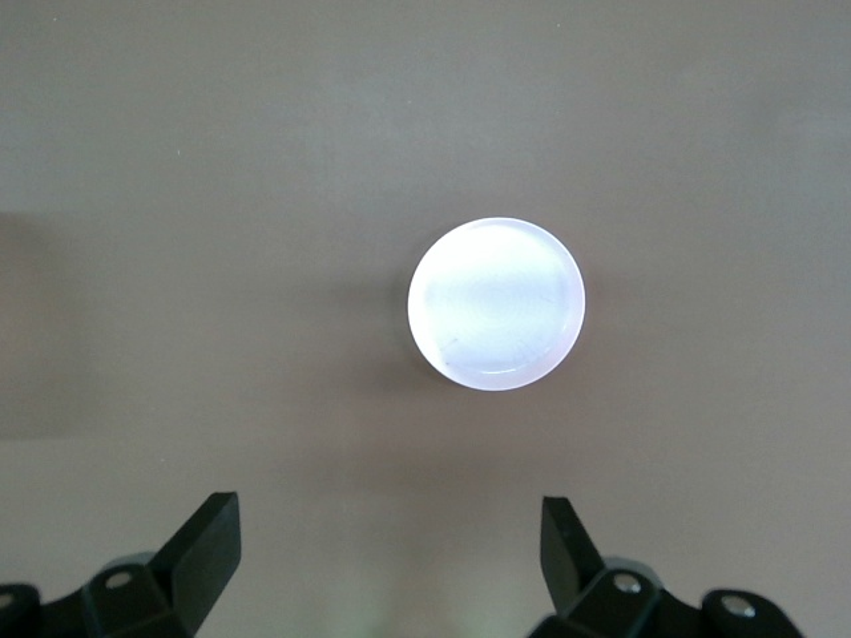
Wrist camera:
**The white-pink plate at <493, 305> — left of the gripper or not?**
no

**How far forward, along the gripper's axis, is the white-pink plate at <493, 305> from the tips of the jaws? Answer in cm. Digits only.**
39.5

